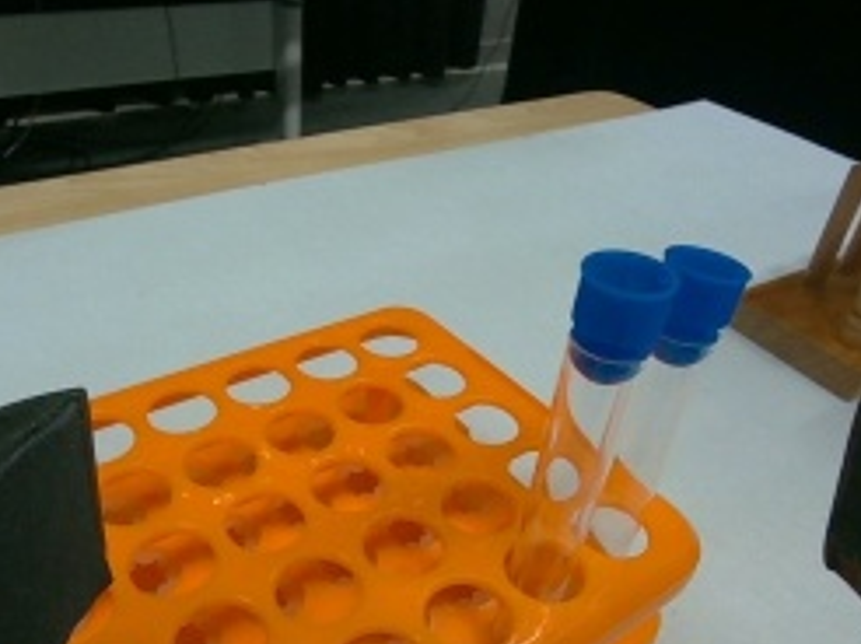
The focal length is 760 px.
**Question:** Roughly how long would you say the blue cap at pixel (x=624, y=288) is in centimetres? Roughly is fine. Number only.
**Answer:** 2

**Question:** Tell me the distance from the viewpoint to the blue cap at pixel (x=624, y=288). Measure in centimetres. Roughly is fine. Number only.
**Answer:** 13

